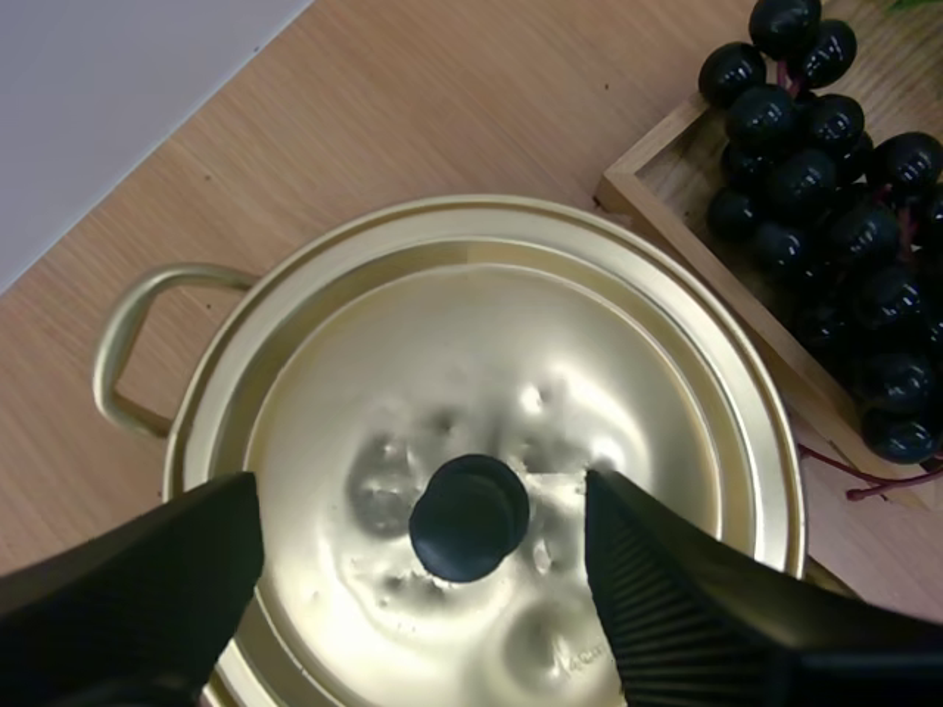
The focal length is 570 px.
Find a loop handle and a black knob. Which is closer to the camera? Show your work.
Loop handle: at (125, 346), depth ≈ 14.9 cm
Black knob: at (469, 516), depth ≈ 12.5 cm
Comparison: 12.5 < 14.9
Answer: black knob
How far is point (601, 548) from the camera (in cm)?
10.5
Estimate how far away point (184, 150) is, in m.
0.246
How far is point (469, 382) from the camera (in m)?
0.156
